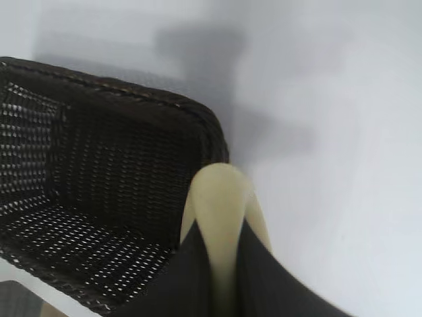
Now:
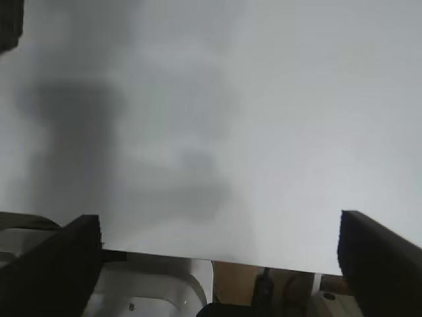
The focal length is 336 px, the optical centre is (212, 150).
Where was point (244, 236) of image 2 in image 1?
out of view
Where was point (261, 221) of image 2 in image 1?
out of view
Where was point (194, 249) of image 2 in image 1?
out of view
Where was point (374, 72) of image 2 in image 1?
out of view
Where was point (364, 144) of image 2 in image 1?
out of view
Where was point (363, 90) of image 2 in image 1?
out of view
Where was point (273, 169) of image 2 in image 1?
out of view
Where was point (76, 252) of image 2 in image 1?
on the gripper
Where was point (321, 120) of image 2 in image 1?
out of view
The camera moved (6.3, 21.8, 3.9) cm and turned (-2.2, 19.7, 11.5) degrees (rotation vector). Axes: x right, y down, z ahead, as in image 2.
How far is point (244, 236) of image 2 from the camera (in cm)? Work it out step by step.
In image 1: out of view, so can't triangulate
Depth by eye ≈ 27.9 cm
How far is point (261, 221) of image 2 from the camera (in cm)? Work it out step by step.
In image 1: out of view, so can't triangulate
Depth by eye ≈ 27.9 cm
